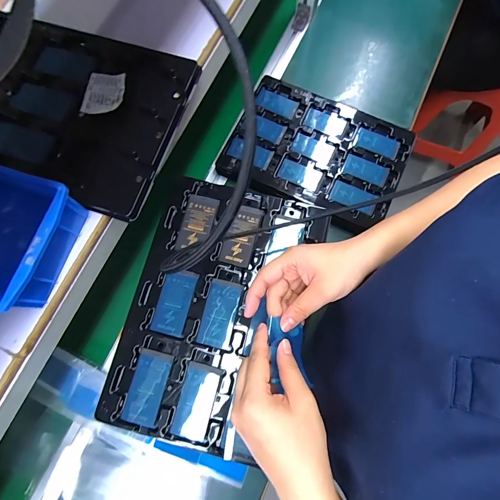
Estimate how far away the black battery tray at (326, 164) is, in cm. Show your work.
Endpoints: (238, 120), (396, 188)
Real size ≈ 33.1 cm
Size in the image = sqrt((396 - 238)^2 + (188 - 120)^2) = 172 px
Focal length ≈ 310 px
Depth = focal length * real size / size in the image = 310 * 33.1 / 172 = 59.7 cm
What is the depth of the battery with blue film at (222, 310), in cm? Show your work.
Endpoints: (228, 281), (212, 347)
Real size ≈ 8.7 cm
Size in the image = sqrt((228 - 212)^2 + (347 - 281)^2) = 68 px
Depth = focal length * real size / size in the image = 310 * 8.7 / 68 = 39.7 cm
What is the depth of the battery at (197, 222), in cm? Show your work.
Endpoints: (195, 194), (178, 250)
Real size ≈ 7.9 cm
Size in the image = sqrt((195 - 178)^2 + (250 - 194)^2) = 59 px
Depth = focal length * real size / size in the image = 310 * 7.9 / 59 = 41.5 cm
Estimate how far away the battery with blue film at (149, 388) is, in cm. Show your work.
Endpoints: (157, 351), (136, 425)
Real size ≈ 9.3 cm
Size in the image = sqrt((157 - 136)^2 + (425 - 351)^2) = 77 px
Depth = focal length * real size / size in the image = 310 * 9.3 / 77 = 37.4 cm
